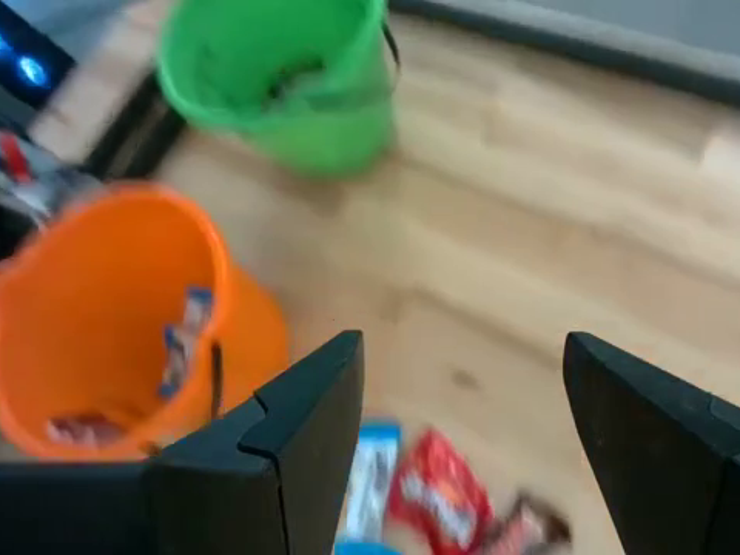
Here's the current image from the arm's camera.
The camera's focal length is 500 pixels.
[request] left shift needed to align gripper with the brown PayDay bar at (534, 531)? (yes/no)
[reply] No.
[request] Is the red pack at (438, 498) at a distance of less than 40 cm from the tips of the gripper fingers? (yes/no)
[reply] Yes.
[request] If the hand keeps moving straight where it points, how far until the fingertips are level with the brown PayDay bar at (534, 531) in cm? Use a full sentence.
[reply] Only counting the approach direction, the brown PayDay bar at (534, 531) is forward of the fingertip plane by 14.1 cm.
[request] How much up-down offset separates the brown PayDay bar at (534, 531) from the TCP's approach line in the tool frame in cm? Use a full sentence.
[reply] Looking through the wrist camera, the vertical separation between the gripper's forward line and the brown PayDay bar at (534, 531) is 20.5 cm down.
